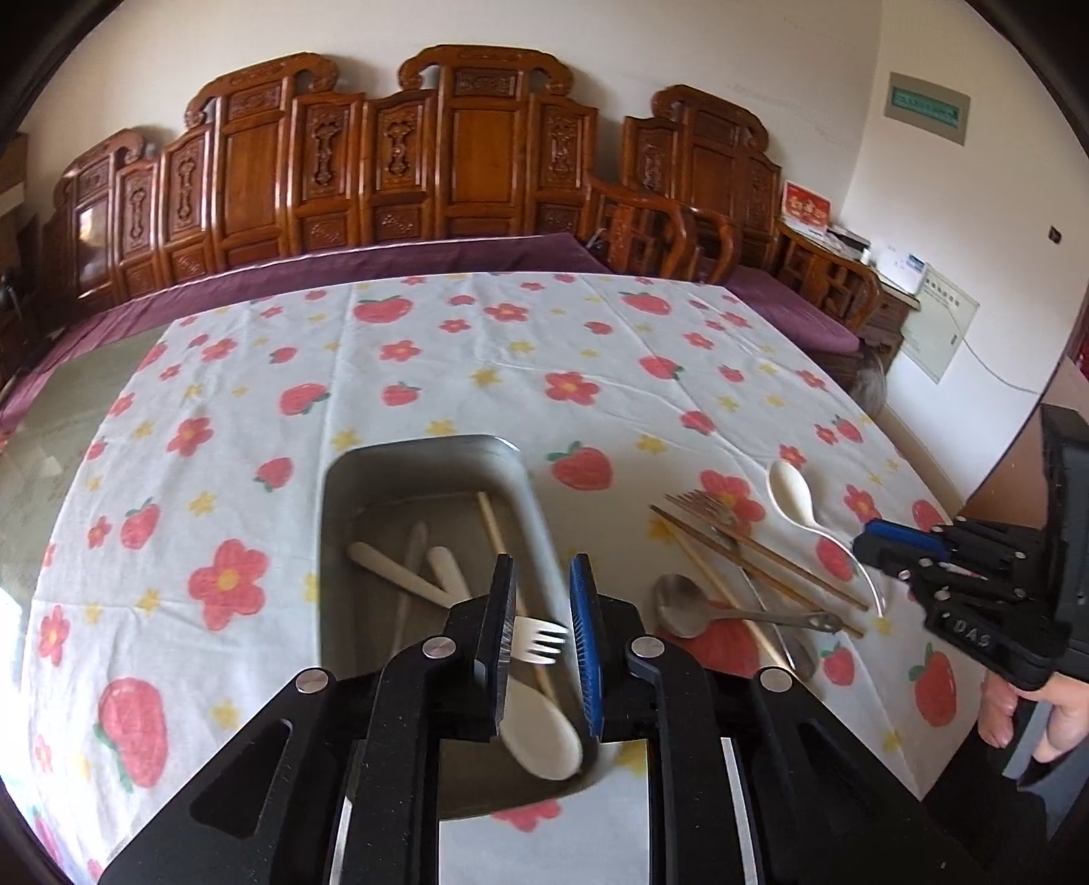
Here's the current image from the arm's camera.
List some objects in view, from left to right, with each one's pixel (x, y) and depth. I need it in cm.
gray metal tray: [374, 495], 26.8 cm
white plastic spoon: [442, 562], 24.6 cm
white plastic fork: [536, 641], 20.9 cm
white plastic spoon: [537, 734], 17.5 cm
wooden chopstick: [542, 677], 21.0 cm
purple seat cushion: [558, 252], 102.9 cm
metal spoon: [682, 607], 24.5 cm
carved wooden sofa: [702, 151], 108.9 cm
white plastic spoon: [789, 491], 32.4 cm
metal fork: [795, 651], 23.0 cm
purple seat cushion: [800, 320], 94.0 cm

